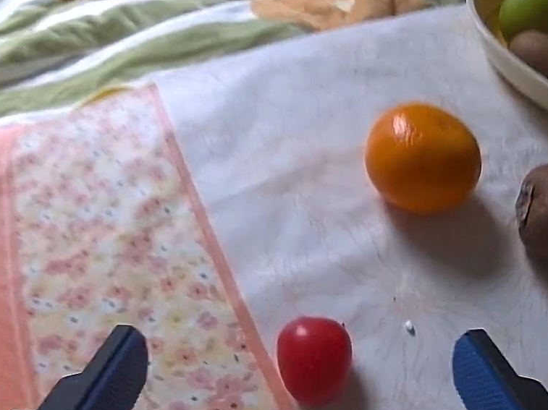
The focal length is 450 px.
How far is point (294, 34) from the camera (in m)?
0.591
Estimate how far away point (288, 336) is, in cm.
16.6
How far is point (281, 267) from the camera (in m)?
0.206
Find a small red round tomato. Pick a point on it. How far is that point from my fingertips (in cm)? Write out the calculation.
Where the fingertips would meet: pixel (301, 329), depth ≈ 13.1 cm
Small red round tomato: pixel (313, 347), depth ≈ 16.2 cm
Ahead = object depth − fingertip depth = 16.2 − 13.1 = 3.1 cm
Right of the fingertips ≈ 0.5 cm
Down from the fingertips ≈ 1.5 cm
Distance = √(ahead² + right² + down²) = √(3.1² + 0.5² + 1.5²) = 3.5 cm
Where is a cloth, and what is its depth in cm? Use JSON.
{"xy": [44, 24], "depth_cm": 60.7}
